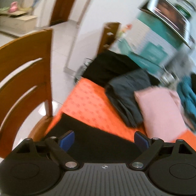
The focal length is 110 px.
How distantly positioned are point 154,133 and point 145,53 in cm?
27.4

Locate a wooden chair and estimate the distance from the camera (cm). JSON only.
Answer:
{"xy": [16, 78], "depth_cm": 28.8}

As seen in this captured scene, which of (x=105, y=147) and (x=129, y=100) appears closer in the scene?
(x=105, y=147)

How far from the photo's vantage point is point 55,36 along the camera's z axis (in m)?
1.963

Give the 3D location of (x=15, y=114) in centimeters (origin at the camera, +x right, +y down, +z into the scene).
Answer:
(-30.0, 5.6, 32.7)

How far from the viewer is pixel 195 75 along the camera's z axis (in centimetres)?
49.4

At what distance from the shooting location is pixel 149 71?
411mm

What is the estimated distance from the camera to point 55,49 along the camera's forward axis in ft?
5.519

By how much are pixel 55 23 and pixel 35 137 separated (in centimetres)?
293.7

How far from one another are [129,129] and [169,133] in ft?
0.480

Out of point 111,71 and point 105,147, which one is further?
point 111,71

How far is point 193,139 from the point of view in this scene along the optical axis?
49.1cm

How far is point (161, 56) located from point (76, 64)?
1.138 meters

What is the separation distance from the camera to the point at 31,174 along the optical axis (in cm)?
4.3

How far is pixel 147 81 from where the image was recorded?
1.236 ft

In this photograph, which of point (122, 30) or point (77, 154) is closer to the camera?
point (77, 154)

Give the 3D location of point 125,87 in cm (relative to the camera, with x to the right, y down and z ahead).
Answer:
(8.4, -3.2, 34.0)

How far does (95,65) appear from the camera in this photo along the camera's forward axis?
1.302 ft
